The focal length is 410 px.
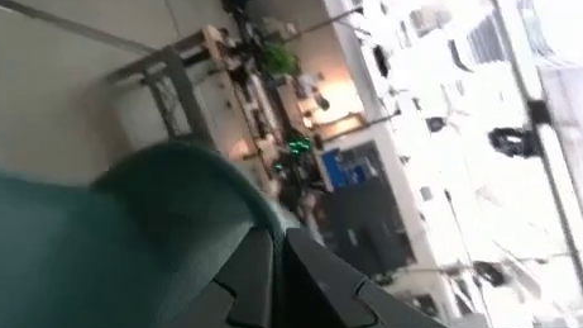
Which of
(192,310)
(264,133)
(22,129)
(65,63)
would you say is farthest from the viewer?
(264,133)

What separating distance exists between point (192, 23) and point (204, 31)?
2.424 m

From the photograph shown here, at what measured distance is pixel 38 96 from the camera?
6.635 ft

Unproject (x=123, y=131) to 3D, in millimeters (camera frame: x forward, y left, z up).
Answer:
(2719, 1151, 226)

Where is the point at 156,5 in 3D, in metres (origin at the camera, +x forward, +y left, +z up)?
(4.015, 1.353, 1.578)

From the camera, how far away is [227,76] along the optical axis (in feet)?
8.884

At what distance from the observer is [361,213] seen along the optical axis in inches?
117.04

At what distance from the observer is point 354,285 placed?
0.074 metres

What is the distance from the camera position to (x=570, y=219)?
7.779ft

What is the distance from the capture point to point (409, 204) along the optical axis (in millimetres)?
4818

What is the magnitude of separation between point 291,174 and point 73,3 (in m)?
1.943

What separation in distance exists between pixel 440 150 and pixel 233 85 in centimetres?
280.5

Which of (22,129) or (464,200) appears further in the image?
(464,200)

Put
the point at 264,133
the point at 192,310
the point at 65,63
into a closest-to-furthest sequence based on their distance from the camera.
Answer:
the point at 192,310 → the point at 65,63 → the point at 264,133

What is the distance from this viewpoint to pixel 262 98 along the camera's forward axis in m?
2.932

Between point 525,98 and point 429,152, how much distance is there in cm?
245.4

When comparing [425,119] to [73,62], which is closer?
[73,62]

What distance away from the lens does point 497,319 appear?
4667 millimetres

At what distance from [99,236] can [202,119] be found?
8.903 ft

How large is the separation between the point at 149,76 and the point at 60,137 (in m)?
1.075

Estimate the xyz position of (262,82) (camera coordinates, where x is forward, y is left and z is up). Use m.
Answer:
(2.975, 0.217, 0.581)

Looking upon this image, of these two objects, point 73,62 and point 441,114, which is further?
point 441,114

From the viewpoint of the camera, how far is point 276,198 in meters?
2.925
